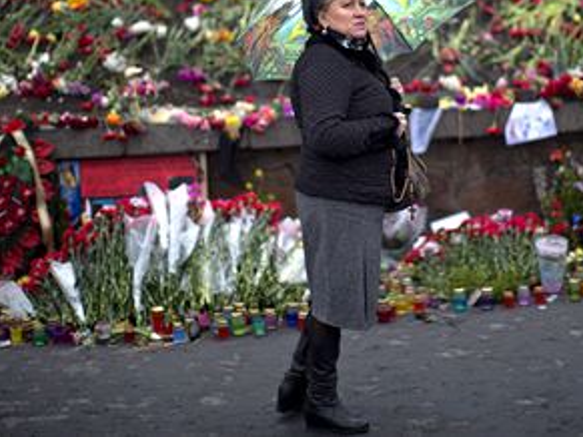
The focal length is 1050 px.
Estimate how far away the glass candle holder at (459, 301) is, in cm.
637.5
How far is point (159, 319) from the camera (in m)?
5.977
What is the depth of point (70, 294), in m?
6.199
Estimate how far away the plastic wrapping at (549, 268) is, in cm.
666.0
